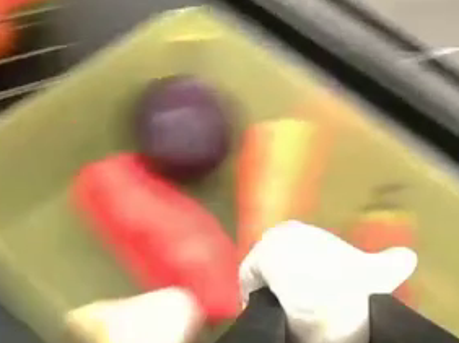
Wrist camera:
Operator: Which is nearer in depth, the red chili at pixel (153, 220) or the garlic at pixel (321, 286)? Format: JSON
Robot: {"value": "garlic"}
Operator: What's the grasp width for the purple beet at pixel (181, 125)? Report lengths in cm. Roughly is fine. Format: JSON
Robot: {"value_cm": 6}
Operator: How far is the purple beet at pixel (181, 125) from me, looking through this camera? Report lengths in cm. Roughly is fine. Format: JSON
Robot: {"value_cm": 29}
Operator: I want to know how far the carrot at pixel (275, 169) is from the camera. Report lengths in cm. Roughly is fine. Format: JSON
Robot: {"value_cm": 30}
